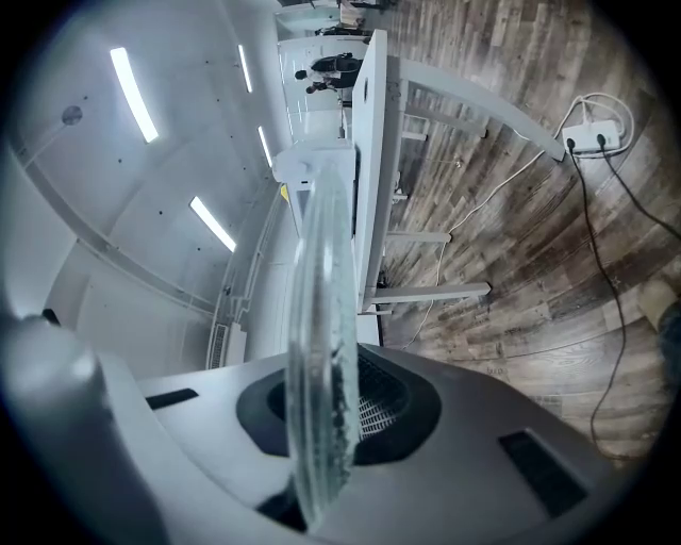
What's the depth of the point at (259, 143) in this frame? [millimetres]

I'd say 4249mm.

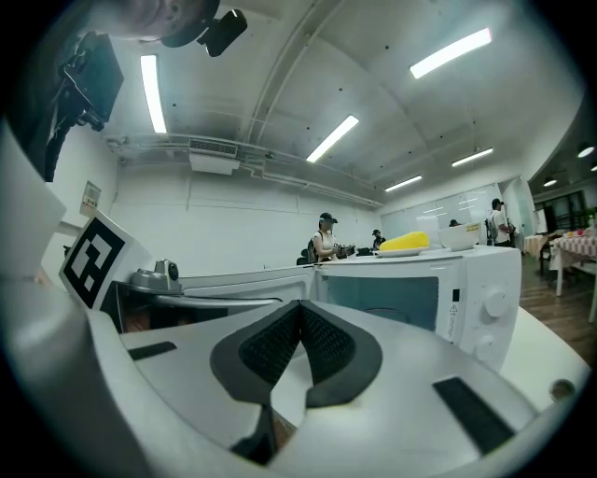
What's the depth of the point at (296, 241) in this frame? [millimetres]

I'd say 3647mm.

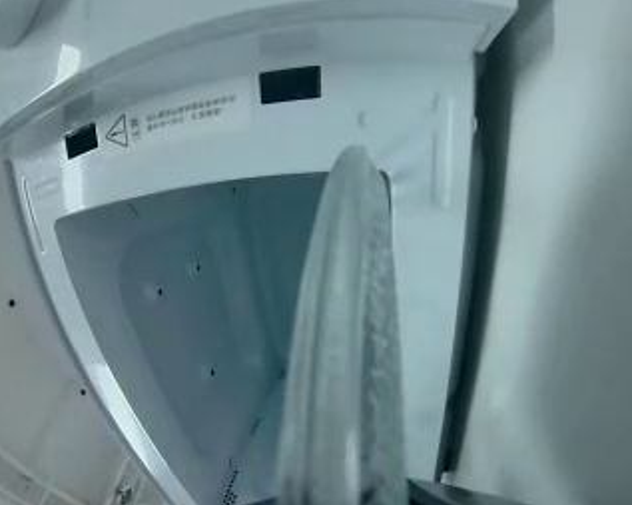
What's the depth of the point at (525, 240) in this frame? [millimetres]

I'd say 97mm.

